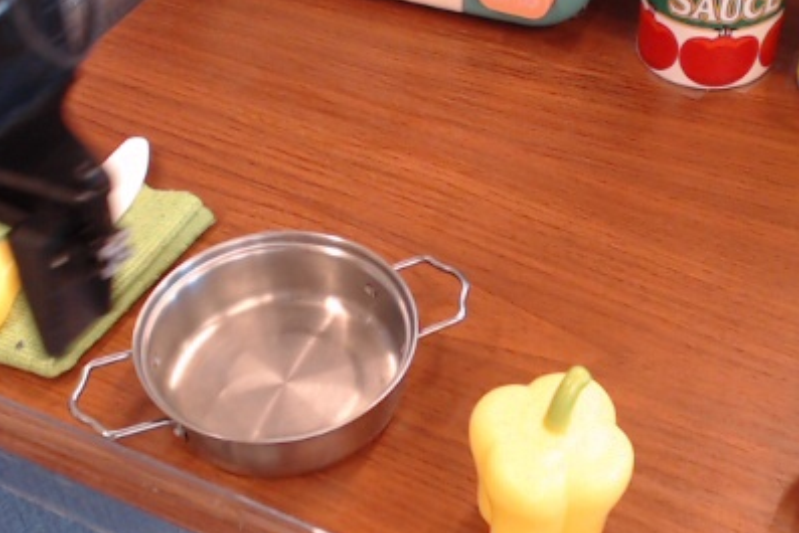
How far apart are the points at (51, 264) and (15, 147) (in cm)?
3.1
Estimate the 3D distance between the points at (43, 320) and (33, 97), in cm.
6.0
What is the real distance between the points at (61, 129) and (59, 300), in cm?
4.5
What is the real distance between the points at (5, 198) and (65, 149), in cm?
2.7
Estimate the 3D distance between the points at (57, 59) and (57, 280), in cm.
6.0
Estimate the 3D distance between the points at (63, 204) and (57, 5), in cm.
5.4
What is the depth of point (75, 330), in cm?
34.6
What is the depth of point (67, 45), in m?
0.327
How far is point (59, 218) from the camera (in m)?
0.309
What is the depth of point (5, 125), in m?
0.313
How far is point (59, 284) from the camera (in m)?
0.318
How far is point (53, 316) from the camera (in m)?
0.328
